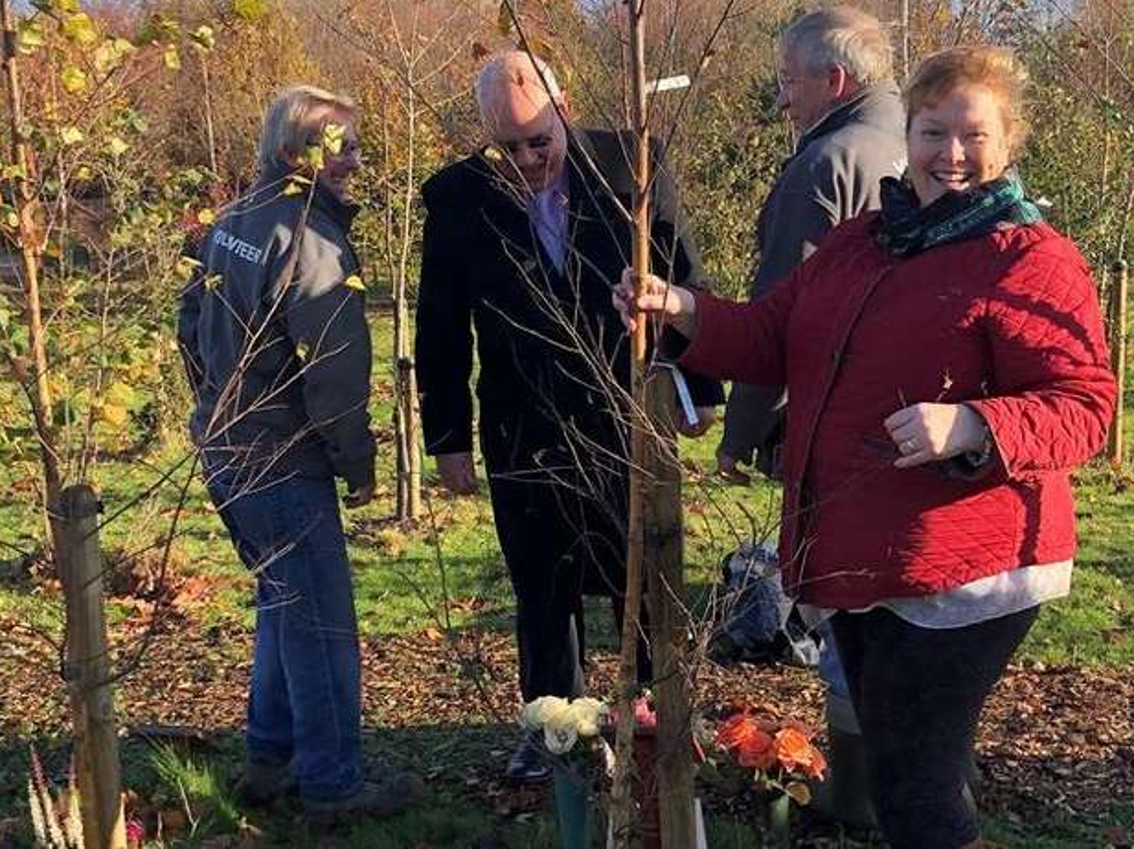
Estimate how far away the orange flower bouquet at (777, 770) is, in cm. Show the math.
Edges: (727, 714), (791, 848)
Real size ≈ 35.8 cm
Apparent size = √((791 - 727)² + (848 - 714)²) = 148 px
Focal length ≈ 1250 px
Depth = focal length × real size / apparent size = 1250 × 35.8 / 148 = 302.4 cm
